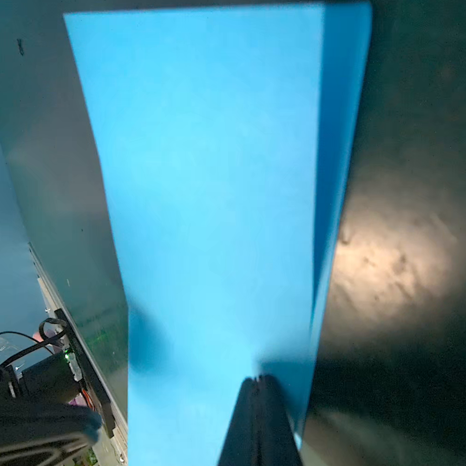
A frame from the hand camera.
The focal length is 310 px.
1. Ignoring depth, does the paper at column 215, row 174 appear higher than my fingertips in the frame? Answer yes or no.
Yes.
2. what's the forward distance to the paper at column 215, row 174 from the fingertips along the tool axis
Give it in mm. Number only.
8
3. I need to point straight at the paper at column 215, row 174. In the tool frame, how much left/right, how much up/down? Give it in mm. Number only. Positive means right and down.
-8, -63
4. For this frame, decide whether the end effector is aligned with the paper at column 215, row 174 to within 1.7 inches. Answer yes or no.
No.
